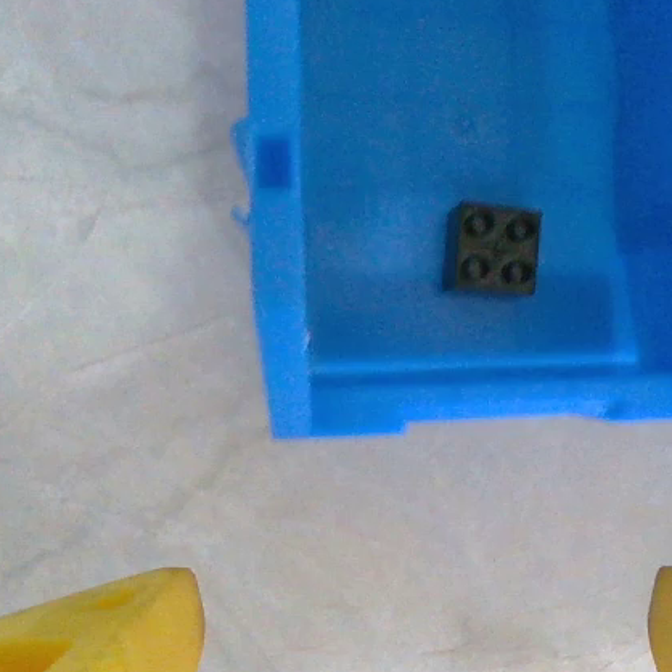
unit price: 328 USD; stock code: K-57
Operator: Is the gripper pointing at the blue tray at (446, 397) tightly enough, meaning within 1.4 cm? Answer yes or no.
Robot: No.
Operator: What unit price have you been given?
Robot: 328 USD
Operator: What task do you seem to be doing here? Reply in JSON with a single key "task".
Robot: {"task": "picking up or placing a block in a bin"}
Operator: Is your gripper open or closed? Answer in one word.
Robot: Open
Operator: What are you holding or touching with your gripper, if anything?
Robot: Nothing
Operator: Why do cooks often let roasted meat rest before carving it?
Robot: Resting helps the meat keep its juices when it is cut.
Operator: How much farther forward along the gripper's axis is the blue tray at (446, 397) than the fingertips?
Robot: 10.4 cm.
